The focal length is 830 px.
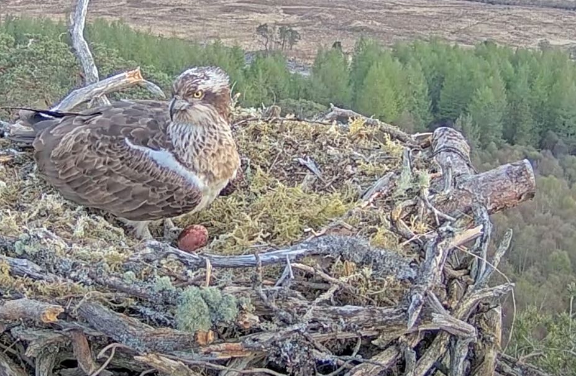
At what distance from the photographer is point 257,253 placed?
330 centimetres

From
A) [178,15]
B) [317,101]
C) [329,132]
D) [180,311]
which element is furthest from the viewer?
[178,15]

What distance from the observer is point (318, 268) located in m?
3.11

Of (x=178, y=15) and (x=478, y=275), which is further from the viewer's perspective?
(x=178, y=15)

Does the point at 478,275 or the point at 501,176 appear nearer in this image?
the point at 478,275

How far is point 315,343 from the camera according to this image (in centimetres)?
283

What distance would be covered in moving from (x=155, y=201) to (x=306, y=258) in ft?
3.22

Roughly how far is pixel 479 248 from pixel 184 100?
148 centimetres

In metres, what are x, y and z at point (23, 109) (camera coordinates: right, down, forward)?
(-1.37, -0.41, 4.29)

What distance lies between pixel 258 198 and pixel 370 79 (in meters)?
12.3

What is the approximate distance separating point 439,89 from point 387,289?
15.2 meters

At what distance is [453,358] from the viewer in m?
2.96

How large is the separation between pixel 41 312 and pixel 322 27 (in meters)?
31.0

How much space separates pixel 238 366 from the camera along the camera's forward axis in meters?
2.84

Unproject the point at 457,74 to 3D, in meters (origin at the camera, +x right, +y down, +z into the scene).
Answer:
(3.63, -2.42, 17.78)

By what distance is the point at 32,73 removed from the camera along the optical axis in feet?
30.0

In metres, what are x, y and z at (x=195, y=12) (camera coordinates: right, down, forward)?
(-3.81, -7.22, 34.18)

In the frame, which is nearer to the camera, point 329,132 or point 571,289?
point 329,132

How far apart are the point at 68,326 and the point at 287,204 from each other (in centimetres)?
141

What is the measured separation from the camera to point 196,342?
2.78 metres

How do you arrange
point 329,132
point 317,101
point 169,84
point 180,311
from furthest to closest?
1. point 317,101
2. point 169,84
3. point 329,132
4. point 180,311

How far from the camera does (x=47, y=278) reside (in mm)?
3027

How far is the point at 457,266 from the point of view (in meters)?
3.41
